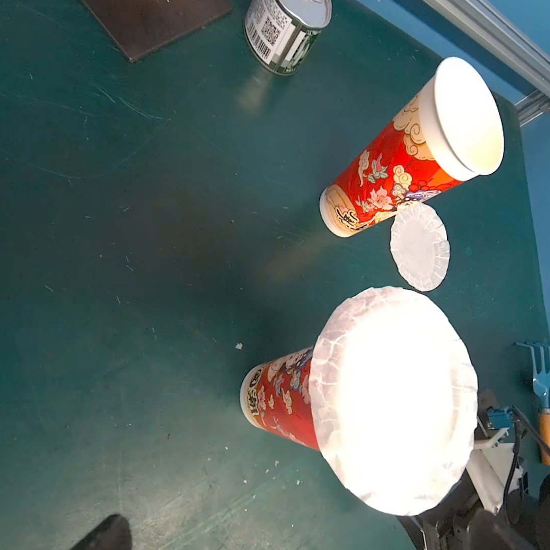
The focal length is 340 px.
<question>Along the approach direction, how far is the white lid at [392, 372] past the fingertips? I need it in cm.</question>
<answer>9 centimeters</answer>
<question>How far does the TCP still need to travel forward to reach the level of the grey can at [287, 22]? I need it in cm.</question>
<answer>37 centimeters</answer>
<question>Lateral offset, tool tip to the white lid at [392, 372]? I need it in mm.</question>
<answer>right: 49 millimeters</answer>
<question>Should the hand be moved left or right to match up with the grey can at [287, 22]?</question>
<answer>left</answer>
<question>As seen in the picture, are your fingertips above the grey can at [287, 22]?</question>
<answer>no</answer>
